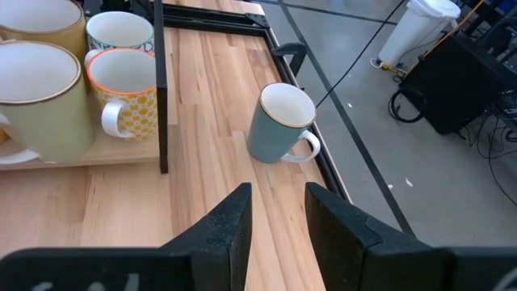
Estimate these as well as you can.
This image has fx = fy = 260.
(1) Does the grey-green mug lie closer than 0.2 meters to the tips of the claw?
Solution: No
